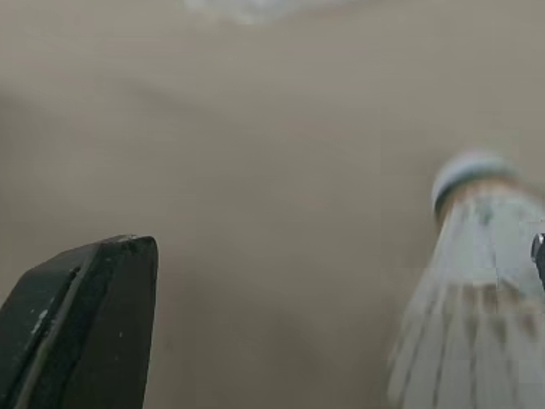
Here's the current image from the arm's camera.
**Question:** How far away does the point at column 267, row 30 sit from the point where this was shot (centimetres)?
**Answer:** About 27.5 centimetres.

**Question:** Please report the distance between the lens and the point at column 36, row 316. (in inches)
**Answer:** 2.6 inches from the camera.

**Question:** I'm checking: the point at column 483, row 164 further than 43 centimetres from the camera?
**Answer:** no

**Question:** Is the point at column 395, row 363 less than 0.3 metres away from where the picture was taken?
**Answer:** yes

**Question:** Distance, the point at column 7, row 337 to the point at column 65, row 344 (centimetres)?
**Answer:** Around 0.6 centimetres.

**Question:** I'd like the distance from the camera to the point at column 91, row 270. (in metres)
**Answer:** That's 0.075 metres.

